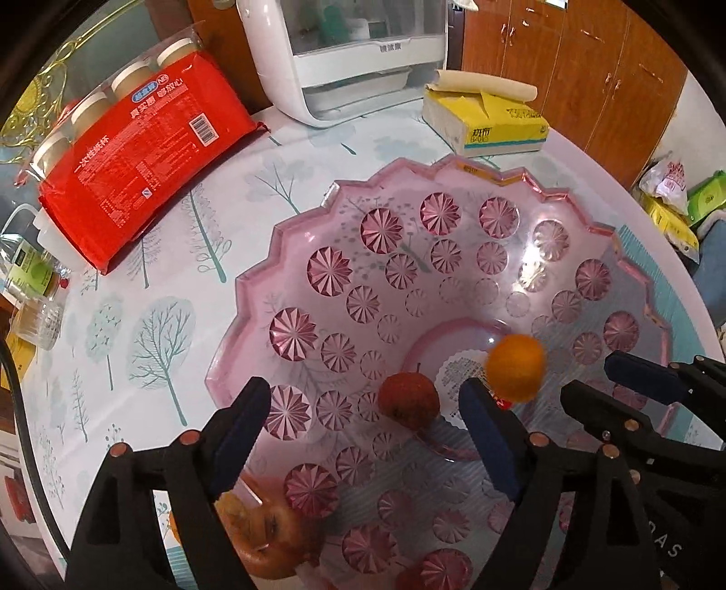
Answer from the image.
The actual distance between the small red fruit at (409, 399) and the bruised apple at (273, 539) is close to 10.0 cm.
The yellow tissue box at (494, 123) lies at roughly 22.2 cm from the camera.
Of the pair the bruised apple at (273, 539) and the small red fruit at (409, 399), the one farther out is the small red fruit.
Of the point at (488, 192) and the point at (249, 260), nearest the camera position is the point at (488, 192).
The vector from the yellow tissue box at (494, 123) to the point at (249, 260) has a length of 28.4 cm.
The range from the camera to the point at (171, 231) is 26.0 cm.
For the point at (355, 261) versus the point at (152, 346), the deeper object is the point at (152, 346).
